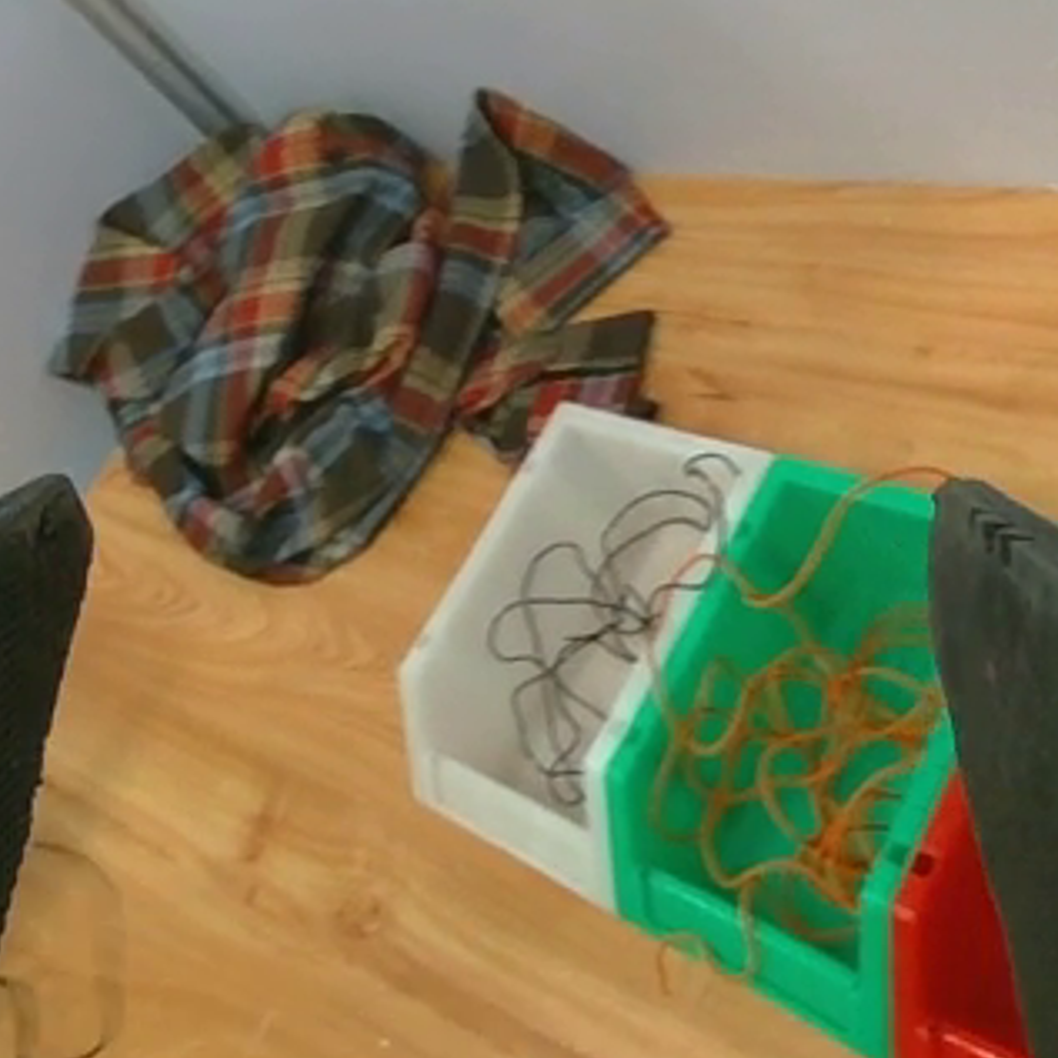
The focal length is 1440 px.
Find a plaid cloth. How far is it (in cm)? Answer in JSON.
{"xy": [328, 285], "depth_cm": 87.3}
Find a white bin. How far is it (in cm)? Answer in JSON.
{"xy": [488, 759], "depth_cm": 63.3}
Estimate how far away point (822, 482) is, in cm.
54.7
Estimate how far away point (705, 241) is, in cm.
78.9
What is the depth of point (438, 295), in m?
0.82
